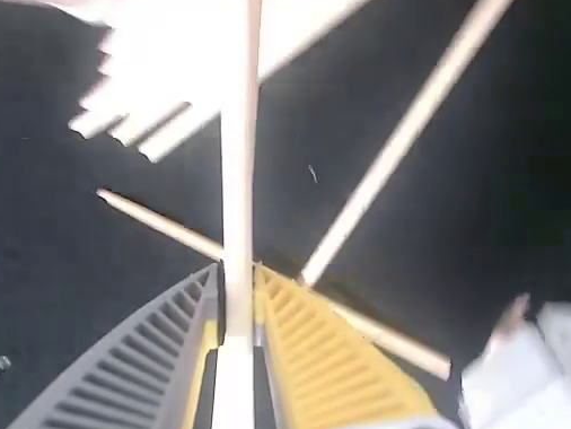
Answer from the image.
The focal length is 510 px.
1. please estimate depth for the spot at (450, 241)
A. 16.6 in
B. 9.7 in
B
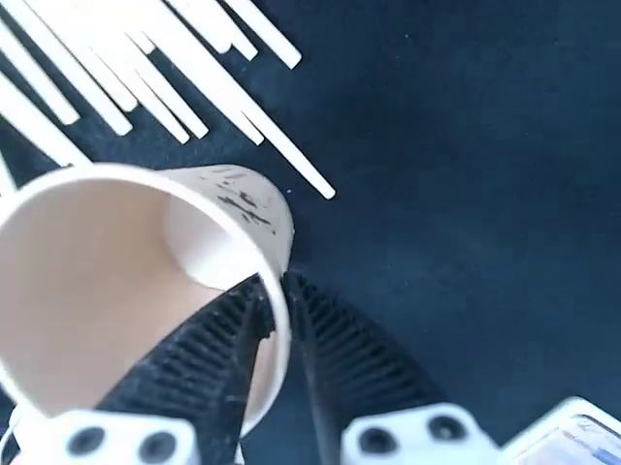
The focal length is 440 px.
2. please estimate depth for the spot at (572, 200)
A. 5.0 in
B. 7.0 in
B
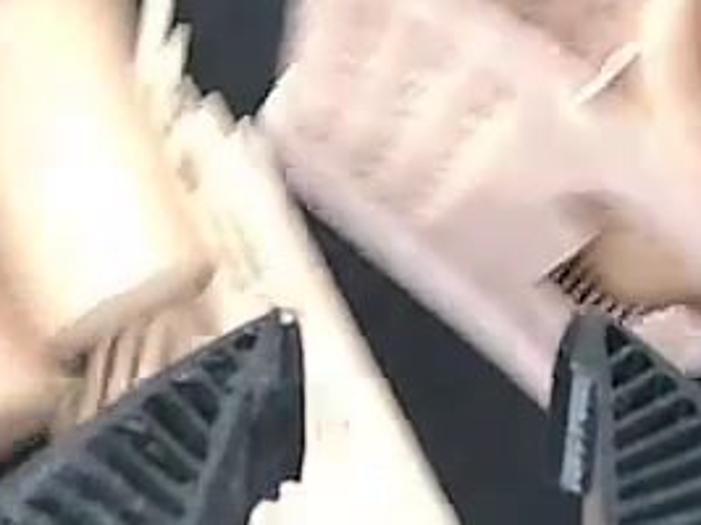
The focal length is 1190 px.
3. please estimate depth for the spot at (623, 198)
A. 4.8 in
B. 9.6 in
B
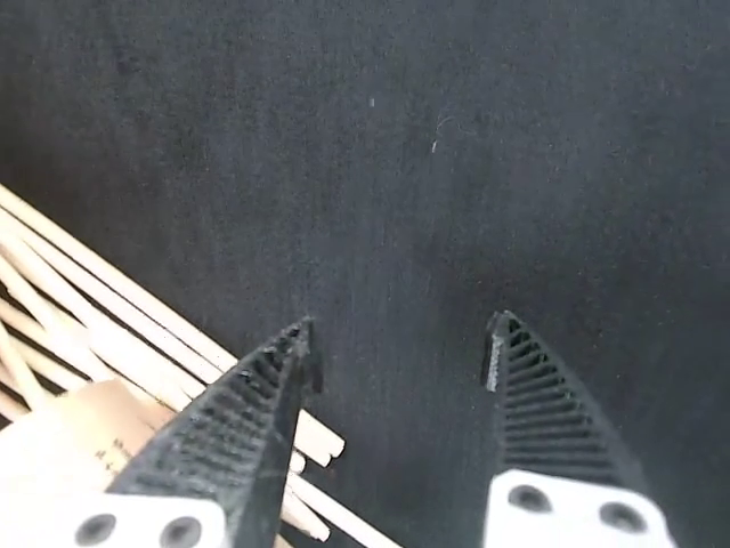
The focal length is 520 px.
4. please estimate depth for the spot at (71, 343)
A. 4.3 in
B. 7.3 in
B
